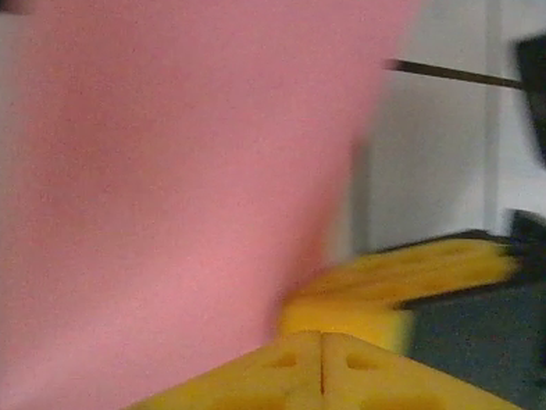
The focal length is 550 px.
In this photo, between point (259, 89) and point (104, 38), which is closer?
point (104, 38)

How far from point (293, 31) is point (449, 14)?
92mm

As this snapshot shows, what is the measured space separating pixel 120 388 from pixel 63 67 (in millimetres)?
68

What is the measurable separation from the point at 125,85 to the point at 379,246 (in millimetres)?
106

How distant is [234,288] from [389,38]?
100 millimetres

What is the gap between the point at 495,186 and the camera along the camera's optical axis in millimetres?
250

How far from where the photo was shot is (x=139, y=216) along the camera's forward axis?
12.1 centimetres

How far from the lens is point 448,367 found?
0.13 meters

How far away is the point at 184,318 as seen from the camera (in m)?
0.13

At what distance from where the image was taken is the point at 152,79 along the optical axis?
12.0 centimetres

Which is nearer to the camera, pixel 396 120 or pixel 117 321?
pixel 117 321

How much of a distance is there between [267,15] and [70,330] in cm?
8.8

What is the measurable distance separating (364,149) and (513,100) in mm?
125

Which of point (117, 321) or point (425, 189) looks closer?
point (117, 321)

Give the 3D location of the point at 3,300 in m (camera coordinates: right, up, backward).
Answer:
(-0.049, -0.017, -0.104)

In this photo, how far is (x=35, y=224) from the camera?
106 mm

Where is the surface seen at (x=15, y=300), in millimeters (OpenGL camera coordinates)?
(-47, -17, -105)

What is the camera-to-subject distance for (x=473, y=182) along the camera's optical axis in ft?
0.77

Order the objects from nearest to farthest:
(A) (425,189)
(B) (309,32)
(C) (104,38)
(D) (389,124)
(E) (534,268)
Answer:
(C) (104,38) → (E) (534,268) → (B) (309,32) → (D) (389,124) → (A) (425,189)

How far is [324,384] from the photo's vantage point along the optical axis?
74 mm

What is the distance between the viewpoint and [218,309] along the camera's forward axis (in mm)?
140

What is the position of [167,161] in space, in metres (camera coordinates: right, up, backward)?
(-0.024, 0.010, -0.125)

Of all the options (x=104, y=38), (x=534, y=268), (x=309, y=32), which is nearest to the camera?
(x=104, y=38)
